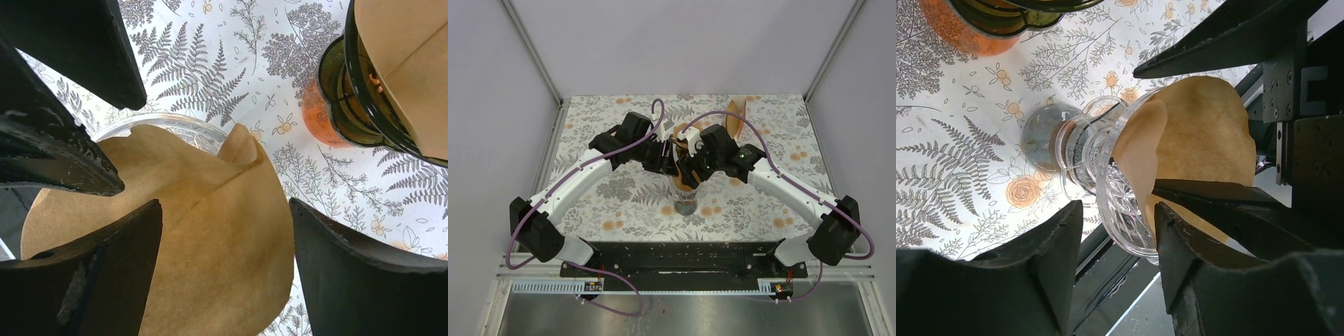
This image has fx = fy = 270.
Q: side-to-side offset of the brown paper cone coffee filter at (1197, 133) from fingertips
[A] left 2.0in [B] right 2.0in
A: B
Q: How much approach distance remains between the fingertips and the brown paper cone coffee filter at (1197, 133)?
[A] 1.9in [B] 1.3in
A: A
